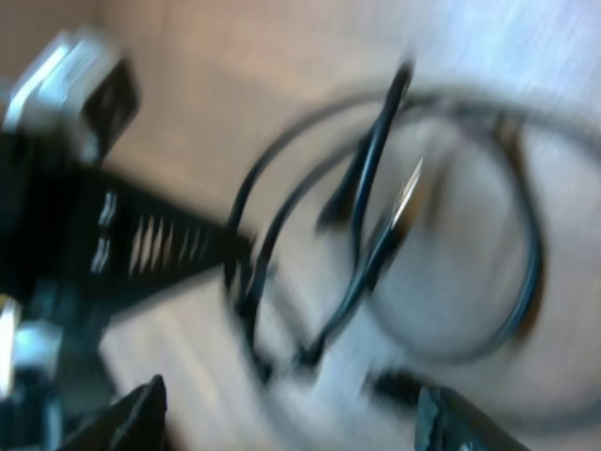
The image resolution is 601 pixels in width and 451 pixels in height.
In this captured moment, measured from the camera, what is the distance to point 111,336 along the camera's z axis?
627 millimetres

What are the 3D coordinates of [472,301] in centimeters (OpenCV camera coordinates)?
(8.0, 3.6, 22.5)

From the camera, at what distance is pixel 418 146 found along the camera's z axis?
0.25m

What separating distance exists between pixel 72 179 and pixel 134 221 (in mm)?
31

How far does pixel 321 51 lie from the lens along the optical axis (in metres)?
0.31

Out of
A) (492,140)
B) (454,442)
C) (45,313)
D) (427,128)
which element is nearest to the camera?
(454,442)

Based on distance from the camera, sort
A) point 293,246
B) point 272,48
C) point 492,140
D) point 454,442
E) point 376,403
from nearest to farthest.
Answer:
point 454,442 < point 492,140 < point 376,403 < point 293,246 < point 272,48

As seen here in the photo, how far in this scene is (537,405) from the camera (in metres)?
0.20

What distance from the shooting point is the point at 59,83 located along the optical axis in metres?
0.22

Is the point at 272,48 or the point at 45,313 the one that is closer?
the point at 45,313

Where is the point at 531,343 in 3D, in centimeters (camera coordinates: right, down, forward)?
(9.7, 5.0, 20.4)

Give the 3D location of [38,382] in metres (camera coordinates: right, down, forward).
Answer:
(-1.223, 0.734, 2.234)

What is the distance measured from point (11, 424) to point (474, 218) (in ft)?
8.53

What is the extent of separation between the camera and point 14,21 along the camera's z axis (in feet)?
2.07

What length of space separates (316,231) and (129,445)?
242mm

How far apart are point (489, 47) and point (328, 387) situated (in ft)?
0.69

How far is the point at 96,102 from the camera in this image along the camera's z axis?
22.9 cm

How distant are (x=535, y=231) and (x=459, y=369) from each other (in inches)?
2.94

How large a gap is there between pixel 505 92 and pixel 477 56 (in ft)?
0.08

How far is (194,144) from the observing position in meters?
0.45

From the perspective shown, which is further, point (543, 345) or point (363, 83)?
point (363, 83)

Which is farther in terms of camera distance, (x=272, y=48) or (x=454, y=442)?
(x=272, y=48)

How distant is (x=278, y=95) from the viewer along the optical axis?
0.35 metres
